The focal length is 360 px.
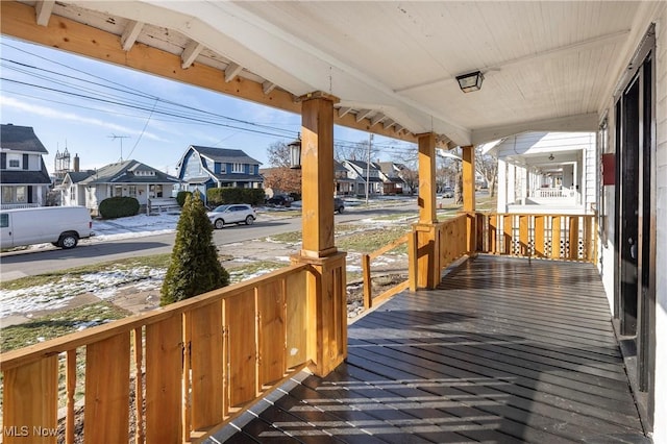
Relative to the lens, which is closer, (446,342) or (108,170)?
(446,342)

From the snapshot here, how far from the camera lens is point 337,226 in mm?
16359

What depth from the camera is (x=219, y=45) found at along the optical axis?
197 centimetres

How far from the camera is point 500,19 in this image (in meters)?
2.18

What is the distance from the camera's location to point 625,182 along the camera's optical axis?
9.32 feet

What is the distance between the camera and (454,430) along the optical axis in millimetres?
1995

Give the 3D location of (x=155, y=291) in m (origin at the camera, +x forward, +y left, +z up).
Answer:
(6.59, 3.29, -1.28)

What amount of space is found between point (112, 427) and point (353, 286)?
5190 millimetres

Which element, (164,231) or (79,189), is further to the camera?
(79,189)

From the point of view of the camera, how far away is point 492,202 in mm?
26516

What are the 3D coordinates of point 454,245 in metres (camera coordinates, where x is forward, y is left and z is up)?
(5.87, -2.00, -0.39)

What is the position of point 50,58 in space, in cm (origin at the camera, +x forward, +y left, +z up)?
(779, 620, 357)

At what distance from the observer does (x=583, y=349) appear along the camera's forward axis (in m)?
2.89

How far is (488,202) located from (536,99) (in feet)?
80.7

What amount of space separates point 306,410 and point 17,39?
8.18 ft

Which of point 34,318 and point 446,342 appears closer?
point 446,342

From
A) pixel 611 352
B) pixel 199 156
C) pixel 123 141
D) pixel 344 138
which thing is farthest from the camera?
pixel 344 138

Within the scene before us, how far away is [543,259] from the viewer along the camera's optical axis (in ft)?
20.5

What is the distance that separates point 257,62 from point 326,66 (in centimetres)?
66

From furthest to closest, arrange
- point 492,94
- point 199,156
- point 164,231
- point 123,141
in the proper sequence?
point 199,156 → point 123,141 → point 164,231 → point 492,94

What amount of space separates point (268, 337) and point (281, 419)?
19.1 inches

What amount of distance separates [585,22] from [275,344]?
9.54 feet

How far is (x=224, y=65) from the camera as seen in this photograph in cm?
260
